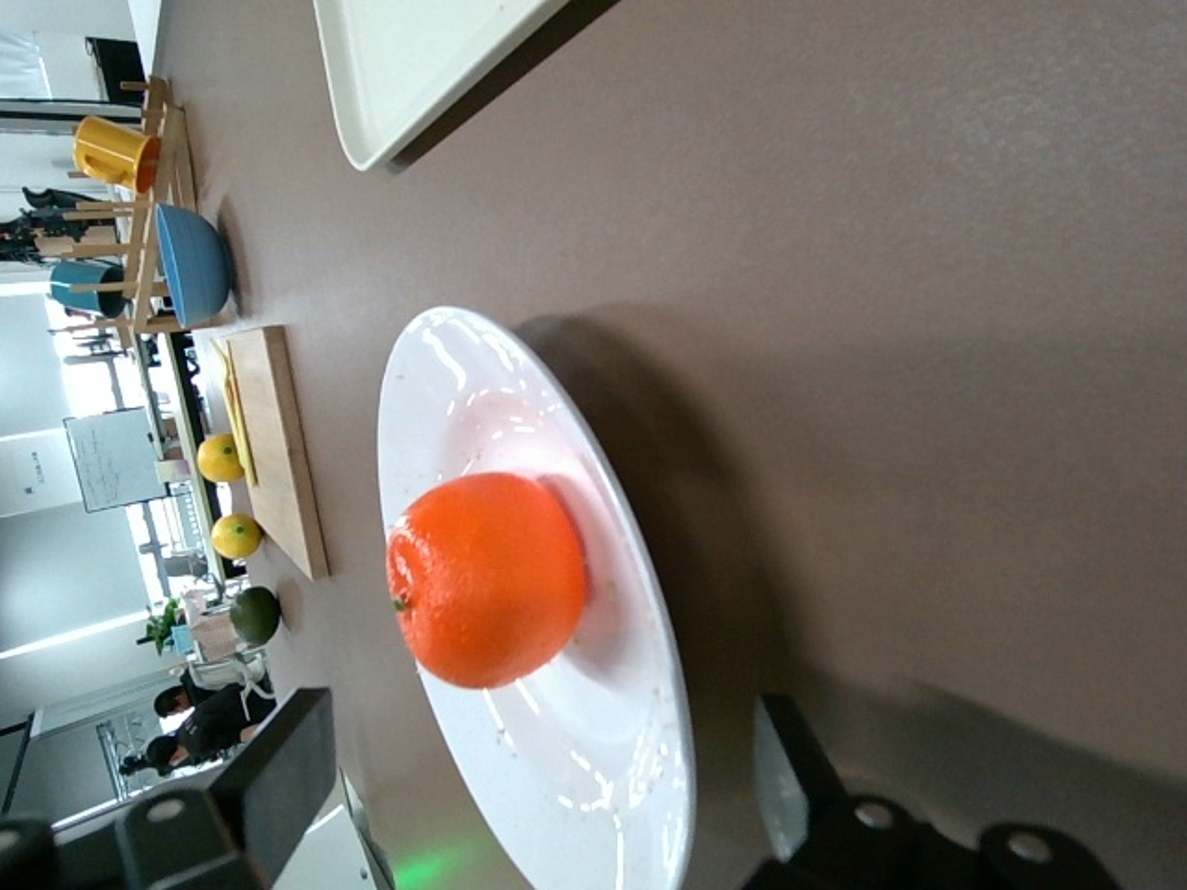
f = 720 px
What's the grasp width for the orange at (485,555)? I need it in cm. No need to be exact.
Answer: 7 centimeters.
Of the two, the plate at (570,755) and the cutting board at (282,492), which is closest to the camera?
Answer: The plate.
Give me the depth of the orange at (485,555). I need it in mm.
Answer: 231 millimeters.
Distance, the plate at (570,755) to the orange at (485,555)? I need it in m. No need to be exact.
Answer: 0.10 meters.
